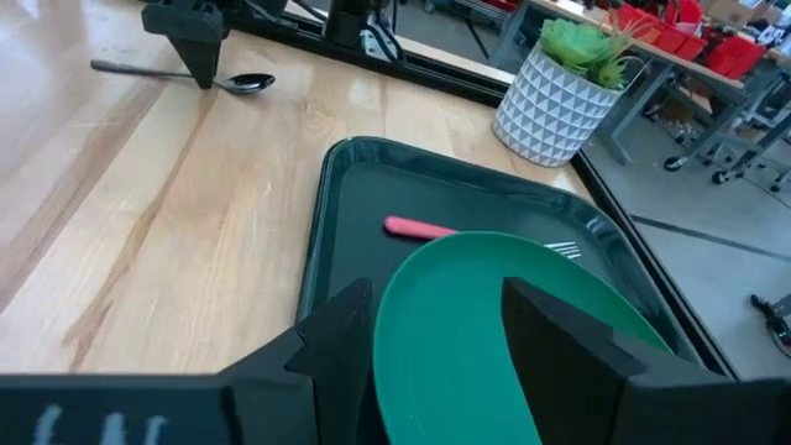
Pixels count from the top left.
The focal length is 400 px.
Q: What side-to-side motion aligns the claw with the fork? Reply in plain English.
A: With respect to the gripper tips, the lateral displacement of the fork is 0.9 cm to the left.
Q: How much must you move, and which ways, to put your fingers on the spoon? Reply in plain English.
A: Getting the fingertips onto the spoon requires moving 17.6 cm to the left, 4.7 cm up and 36.3 cm forward.
